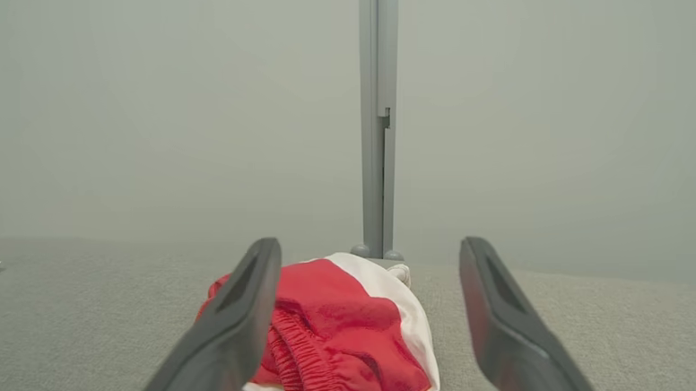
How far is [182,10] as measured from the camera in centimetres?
80.0

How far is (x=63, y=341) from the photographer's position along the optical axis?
13.92 inches

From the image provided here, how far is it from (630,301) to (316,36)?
0.61 m

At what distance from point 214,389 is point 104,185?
39.81 inches

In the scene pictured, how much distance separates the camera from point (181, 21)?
0.81 meters

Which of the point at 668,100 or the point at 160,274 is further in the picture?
the point at 668,100

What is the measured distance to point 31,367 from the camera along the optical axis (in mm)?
325

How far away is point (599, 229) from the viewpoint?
2.356 ft

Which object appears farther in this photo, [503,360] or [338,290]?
[338,290]

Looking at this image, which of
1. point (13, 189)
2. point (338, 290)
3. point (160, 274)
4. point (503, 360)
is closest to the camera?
point (503, 360)

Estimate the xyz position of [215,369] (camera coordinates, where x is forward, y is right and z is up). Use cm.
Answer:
(7.4, -2.2, -2.9)

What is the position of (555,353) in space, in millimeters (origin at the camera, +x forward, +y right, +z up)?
(72, 35, -26)

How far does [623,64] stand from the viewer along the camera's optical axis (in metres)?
0.64

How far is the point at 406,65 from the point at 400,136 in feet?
0.38

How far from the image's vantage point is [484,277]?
0.09m

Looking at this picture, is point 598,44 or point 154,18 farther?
point 154,18

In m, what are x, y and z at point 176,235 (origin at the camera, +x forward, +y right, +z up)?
(0.943, -0.363, -0.085)

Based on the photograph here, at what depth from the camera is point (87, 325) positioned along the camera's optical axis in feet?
1.23

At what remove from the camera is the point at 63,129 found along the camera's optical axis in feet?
3.05

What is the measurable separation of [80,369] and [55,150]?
792mm

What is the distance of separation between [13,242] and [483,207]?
707 mm

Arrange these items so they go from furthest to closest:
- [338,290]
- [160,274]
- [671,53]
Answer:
[671,53] > [160,274] > [338,290]

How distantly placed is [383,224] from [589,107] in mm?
397
